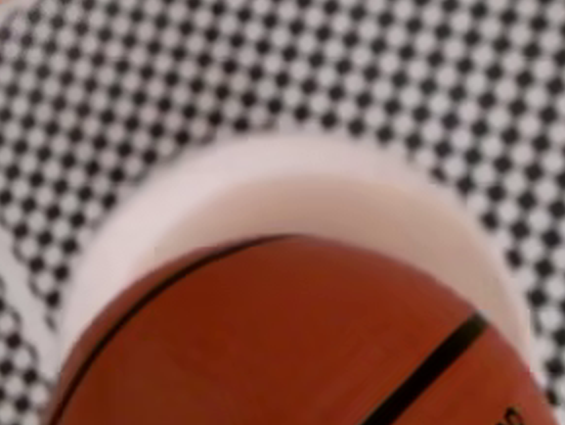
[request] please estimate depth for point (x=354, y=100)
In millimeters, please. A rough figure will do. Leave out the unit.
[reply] 249
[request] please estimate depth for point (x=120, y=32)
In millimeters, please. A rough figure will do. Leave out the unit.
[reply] 251
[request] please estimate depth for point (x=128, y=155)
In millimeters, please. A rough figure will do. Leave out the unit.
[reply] 250
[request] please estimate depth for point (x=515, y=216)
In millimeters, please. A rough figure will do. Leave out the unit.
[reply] 243
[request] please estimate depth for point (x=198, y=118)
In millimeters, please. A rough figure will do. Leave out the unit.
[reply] 251
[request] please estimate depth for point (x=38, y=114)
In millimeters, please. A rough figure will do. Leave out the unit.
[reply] 251
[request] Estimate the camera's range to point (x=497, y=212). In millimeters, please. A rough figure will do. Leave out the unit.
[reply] 244
